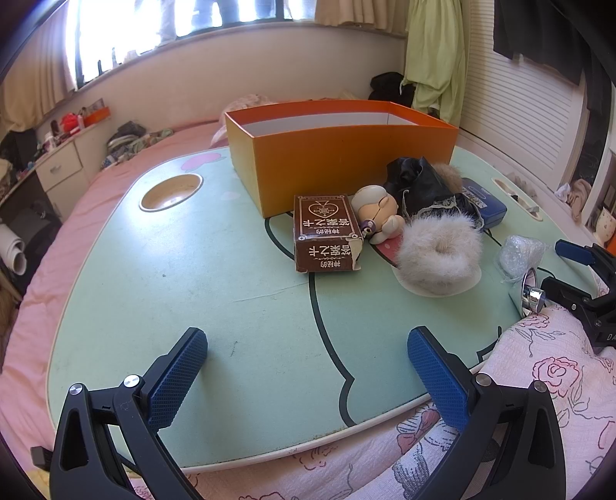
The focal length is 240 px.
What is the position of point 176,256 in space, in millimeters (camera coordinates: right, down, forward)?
(-97, -4, 158)

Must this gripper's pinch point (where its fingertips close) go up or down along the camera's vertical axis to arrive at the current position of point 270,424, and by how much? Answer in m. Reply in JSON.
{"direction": "down", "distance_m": 0.037}

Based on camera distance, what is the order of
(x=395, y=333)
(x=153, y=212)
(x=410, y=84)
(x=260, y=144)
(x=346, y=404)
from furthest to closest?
(x=410, y=84), (x=153, y=212), (x=260, y=144), (x=395, y=333), (x=346, y=404)

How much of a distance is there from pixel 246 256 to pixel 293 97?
52.49 inches

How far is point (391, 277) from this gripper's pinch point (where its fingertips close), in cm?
6.0

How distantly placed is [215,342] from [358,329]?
0.076 m

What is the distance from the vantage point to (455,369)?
0.067 meters

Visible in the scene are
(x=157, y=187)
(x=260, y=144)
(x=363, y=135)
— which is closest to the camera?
(x=260, y=144)

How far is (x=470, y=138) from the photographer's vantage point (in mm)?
799

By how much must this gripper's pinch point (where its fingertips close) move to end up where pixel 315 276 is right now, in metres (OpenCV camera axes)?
(0.005, -0.026, 0.014)

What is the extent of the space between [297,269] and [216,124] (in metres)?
1.273

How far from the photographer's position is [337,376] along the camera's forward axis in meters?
0.102

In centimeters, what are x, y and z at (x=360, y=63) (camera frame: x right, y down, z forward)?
(30.9, -114.7, 99.5)

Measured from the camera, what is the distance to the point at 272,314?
0.415 ft

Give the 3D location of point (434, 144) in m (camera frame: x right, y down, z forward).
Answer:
(0.131, -0.121, 0.197)

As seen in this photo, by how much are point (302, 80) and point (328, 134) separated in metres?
1.288

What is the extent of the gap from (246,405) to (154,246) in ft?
0.478

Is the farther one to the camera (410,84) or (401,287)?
(410,84)

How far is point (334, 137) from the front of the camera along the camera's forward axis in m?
0.155

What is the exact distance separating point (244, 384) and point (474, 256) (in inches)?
5.59

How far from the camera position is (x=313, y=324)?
122mm

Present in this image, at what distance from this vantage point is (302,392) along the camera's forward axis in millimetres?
97

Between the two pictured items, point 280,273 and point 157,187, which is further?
point 157,187

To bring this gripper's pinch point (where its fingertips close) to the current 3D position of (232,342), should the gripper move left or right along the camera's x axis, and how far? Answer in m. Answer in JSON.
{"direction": "left", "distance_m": 0.038}

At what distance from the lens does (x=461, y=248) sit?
0.116 m

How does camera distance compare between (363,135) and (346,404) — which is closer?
(346,404)

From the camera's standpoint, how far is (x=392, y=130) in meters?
0.168
